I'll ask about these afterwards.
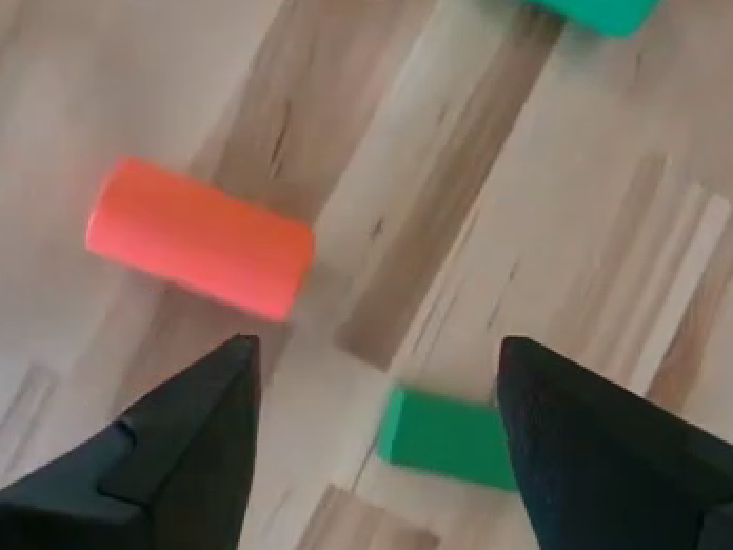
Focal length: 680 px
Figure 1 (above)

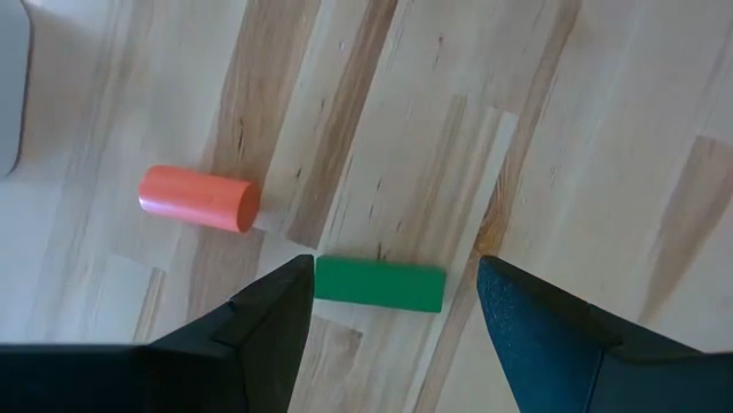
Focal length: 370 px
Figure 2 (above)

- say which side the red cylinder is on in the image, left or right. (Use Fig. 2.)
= left
